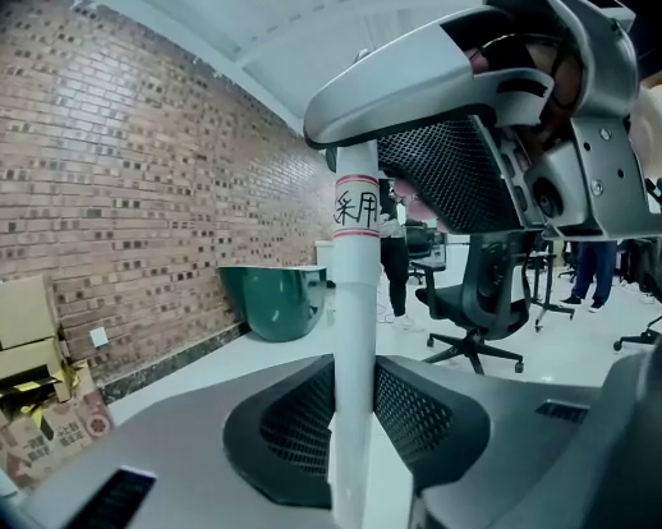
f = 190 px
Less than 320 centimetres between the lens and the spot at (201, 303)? Yep
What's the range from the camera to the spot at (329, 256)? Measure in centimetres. 308.2 centimetres
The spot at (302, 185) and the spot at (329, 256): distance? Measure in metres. 1.163 metres
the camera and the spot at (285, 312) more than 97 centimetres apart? Yep
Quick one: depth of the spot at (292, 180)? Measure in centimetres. 250.5 centimetres
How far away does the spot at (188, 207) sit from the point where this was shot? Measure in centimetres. 126.2 centimetres
